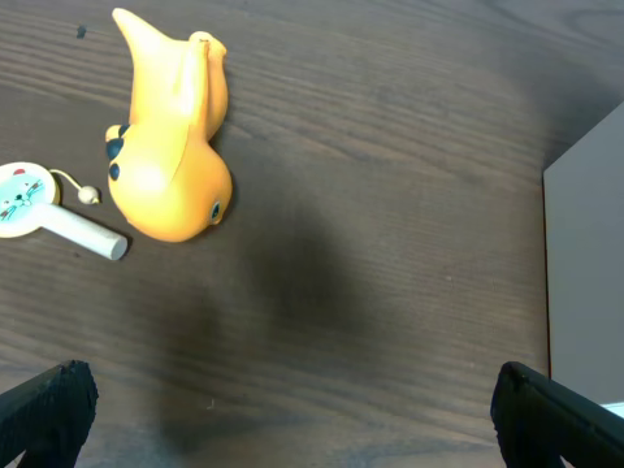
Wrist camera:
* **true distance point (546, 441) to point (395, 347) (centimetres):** 18.2
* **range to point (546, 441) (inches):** 3.1
